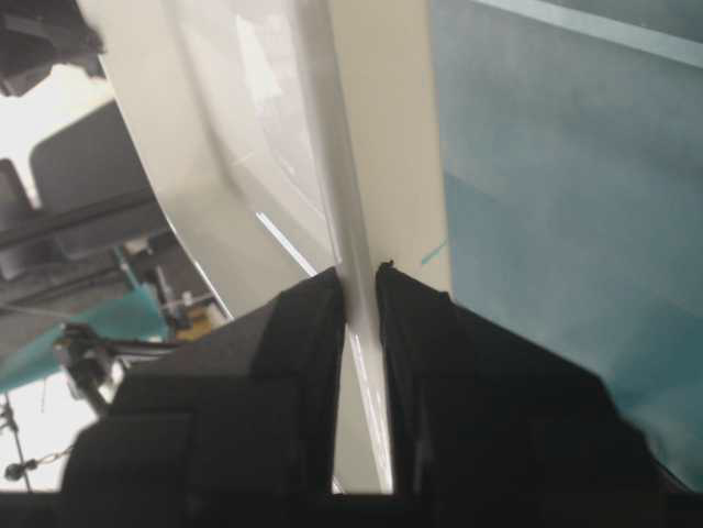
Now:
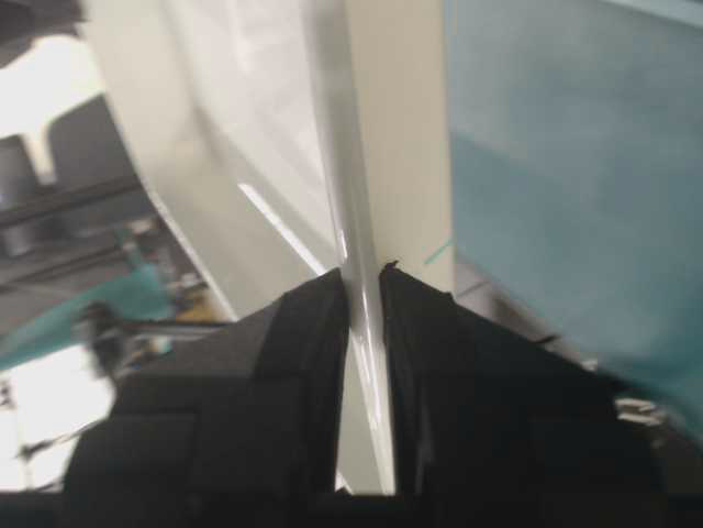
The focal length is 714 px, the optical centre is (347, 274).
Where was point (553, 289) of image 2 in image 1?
[518, 313]
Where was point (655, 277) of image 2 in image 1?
[614, 302]
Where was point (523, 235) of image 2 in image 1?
[487, 258]
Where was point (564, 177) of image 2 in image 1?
[521, 200]
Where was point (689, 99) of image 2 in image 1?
[634, 123]
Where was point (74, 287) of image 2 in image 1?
[71, 308]
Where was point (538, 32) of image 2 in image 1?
[488, 55]
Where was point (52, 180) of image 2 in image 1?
[38, 204]
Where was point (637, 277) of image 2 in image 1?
[597, 302]
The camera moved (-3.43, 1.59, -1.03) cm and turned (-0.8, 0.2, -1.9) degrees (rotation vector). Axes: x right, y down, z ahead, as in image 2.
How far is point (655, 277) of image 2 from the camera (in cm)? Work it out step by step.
In image 1: (614, 302)
Lens distortion: small
With the camera's turn undone = (614, 302) rotated by (0.8, -0.2, 1.9) degrees = (610, 301)
Shift in x = 610 - 655 = -45 px
Pixels from centre = 610 - 347 = 263 px
Depth = (focal length * move right - pixels from centre * move ahead) / shift = (714 * (-3.43) - 263 * (-1.03)) / (-45) = (-2449.02 - (-270.89)) / (-45) = -2178.13 / (-45) = 48.4 cm
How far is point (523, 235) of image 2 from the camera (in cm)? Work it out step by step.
In image 1: (487, 258)
Lens distortion: small
With the camera's turn undone = (487, 258) rotated by (0.8, -0.2, 1.9) degrees = (485, 253)
Shift in x = 485 - 523 = -38 px
Pixels from centre = 485 - 347 = 138 px
Depth = (focal length * move right - pixels from centre * move ahead) / shift = (714 * (-3.43) - 138 * (-1.03)) / (-38) = (-2449.02 - (-142.14)) / (-38) = -2306.88 / (-38) = 60.7 cm
